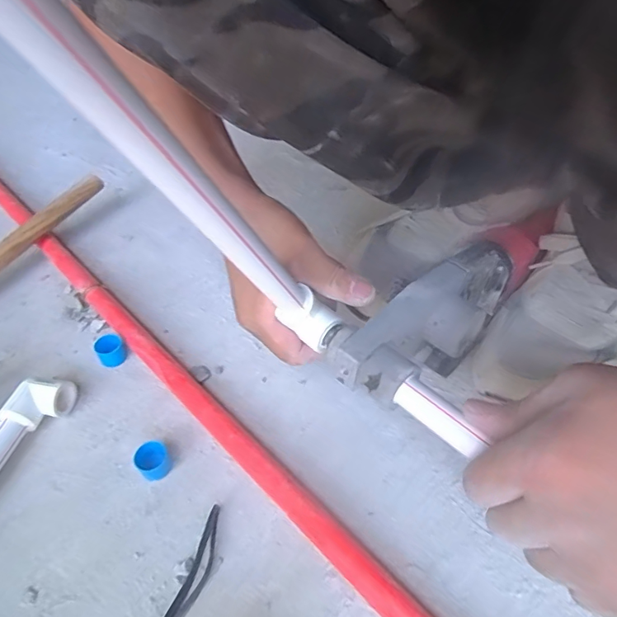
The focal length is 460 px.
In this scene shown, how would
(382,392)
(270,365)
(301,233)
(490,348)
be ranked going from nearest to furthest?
(382,392), (301,233), (490,348), (270,365)

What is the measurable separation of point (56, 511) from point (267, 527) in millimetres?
152

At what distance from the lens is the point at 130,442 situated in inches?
14.36

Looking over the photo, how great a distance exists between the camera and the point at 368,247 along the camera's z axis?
0.451 m

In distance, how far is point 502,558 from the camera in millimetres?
302

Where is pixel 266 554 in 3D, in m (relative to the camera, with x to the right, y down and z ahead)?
(-0.028, 0.164, 0.308)

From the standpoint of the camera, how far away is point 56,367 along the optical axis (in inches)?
16.24

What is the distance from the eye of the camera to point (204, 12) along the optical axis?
0.178 m

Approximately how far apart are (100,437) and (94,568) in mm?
97

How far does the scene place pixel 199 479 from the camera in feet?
1.129

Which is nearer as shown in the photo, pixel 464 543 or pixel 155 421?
pixel 464 543

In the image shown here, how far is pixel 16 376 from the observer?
404 mm

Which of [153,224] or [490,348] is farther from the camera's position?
[153,224]

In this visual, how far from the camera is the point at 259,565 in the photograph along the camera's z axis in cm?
30.4

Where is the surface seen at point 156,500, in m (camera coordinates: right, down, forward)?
(-0.110, 0.139, 0.335)

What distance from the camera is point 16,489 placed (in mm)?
340

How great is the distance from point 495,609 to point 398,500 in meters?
0.084

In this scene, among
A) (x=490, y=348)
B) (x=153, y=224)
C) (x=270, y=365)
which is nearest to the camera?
(x=490, y=348)

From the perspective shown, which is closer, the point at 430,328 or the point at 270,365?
the point at 430,328

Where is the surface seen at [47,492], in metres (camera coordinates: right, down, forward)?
(-0.192, 0.135, 0.339)

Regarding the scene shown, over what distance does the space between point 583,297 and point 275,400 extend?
0.261 m

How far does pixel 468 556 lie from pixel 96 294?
0.390 meters

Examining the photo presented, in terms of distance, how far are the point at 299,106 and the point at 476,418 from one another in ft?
0.620
